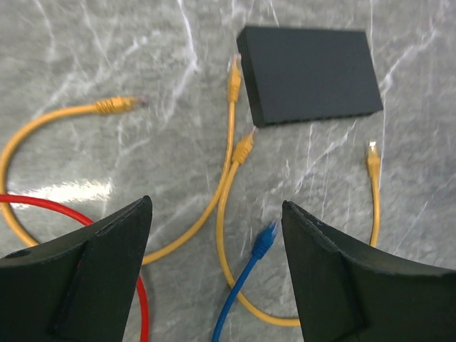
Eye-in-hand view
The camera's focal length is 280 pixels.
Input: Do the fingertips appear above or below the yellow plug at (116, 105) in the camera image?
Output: below
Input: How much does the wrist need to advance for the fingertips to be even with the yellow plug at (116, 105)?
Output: 10.9 centimetres
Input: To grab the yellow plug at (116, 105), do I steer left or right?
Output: left
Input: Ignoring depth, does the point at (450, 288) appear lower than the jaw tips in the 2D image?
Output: yes
